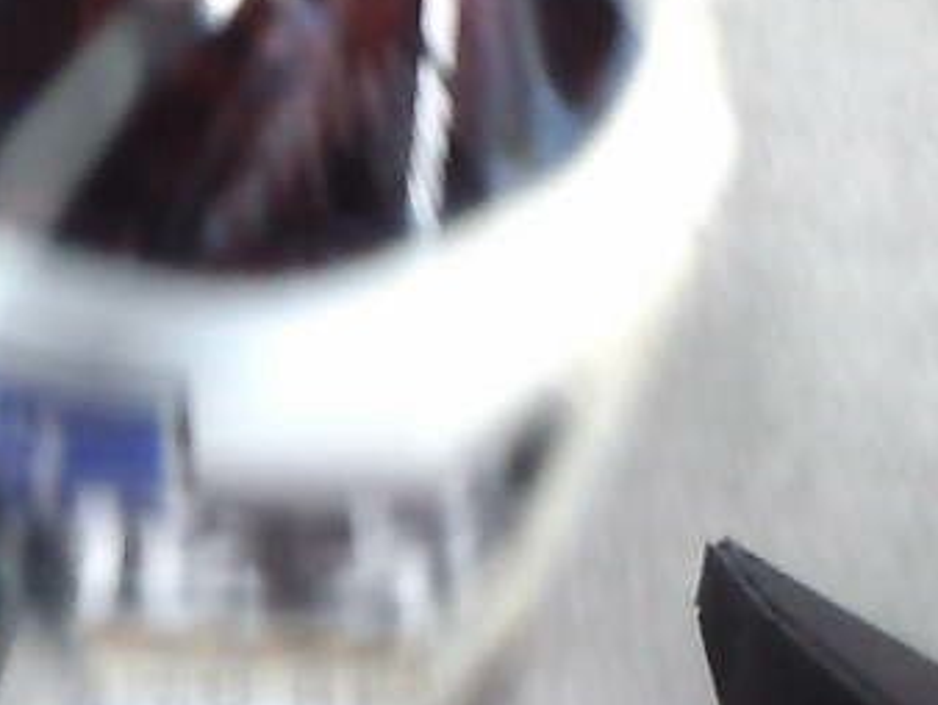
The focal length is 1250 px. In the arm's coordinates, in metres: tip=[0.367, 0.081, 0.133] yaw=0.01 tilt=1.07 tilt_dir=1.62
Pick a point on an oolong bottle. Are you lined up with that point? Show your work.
Oolong bottle: pixel (248, 126)
Where the gripper would land, going straight down: (315, 588)
Error right in the picture: about 0.002 m
Error up in the picture: about -0.011 m (measured in the arm's xy plane; from this camera angle, the point appears above the landing spot)
Picture right, in the arm's axes = (cos(yaw), sin(yaw)) = (cos(0.01), sin(0.01)) = (1.000, 0.010)
Picture up, in the arm's axes = (-sin(yaw), cos(yaw)) = (-0.010, 1.000)
Move = error right * picture right + error up * picture up = 0.002 * (1.000, 0.010) + (-0.011) * (-0.010, 1.000) = (0.002, -0.011) m
Goal = tip + move = (0.367, 0.081) + (0.002, -0.011) = (0.369, 0.070) m
Length of the move = sqrt(0.002^2 + (-0.011)^2) = 0.011 m
Lined up (within 0.02 m)? 0.011 < 0.02, so yes
